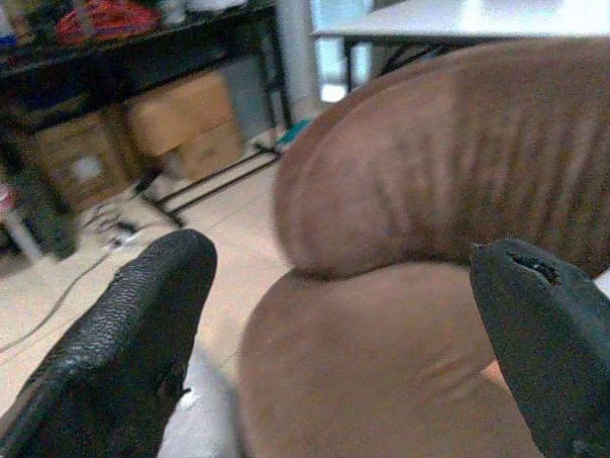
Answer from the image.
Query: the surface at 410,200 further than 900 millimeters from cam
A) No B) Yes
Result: A
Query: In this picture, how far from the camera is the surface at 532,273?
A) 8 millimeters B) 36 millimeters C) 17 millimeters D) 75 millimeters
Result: D
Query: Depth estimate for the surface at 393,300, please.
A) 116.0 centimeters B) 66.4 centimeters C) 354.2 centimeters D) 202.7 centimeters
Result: B
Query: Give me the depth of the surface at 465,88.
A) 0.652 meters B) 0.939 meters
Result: A
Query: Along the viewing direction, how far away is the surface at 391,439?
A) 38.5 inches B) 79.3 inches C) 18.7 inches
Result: C
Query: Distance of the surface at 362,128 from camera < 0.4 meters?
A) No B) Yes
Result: A
